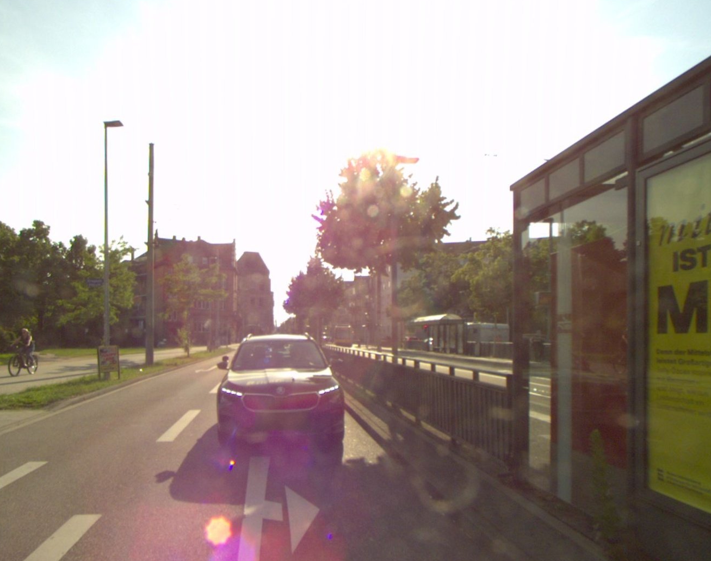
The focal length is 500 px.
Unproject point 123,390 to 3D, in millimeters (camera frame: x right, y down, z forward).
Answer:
(-7126, 3339, 13892)

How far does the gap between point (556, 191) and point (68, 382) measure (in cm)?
1576

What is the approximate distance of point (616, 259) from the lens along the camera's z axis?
349 centimetres

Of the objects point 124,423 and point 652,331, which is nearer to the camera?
point 652,331

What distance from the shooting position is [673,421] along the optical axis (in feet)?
9.04

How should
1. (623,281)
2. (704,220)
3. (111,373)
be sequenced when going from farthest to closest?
1. (111,373)
2. (623,281)
3. (704,220)

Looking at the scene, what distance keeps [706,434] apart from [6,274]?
184 feet

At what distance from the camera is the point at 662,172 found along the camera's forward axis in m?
2.92

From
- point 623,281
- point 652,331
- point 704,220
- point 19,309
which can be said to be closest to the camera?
point 704,220

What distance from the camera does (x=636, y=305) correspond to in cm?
305

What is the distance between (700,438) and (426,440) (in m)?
4.56

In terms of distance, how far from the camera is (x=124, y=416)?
30.7ft

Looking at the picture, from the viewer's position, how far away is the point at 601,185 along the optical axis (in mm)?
3370

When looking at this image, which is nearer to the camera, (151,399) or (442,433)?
(442,433)

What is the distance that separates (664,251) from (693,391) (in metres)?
0.72

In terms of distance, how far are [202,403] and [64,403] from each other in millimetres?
3354

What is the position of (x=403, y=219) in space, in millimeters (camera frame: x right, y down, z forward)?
(927, -1288, 11484)

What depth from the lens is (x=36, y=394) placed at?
37.9 ft

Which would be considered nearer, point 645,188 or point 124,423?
point 645,188

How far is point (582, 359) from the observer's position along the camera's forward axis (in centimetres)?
375

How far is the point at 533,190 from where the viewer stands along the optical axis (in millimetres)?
4164

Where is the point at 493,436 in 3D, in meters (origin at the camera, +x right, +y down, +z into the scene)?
(1.24, 1.48, 4.78)

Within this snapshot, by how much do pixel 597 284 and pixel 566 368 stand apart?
0.67 meters
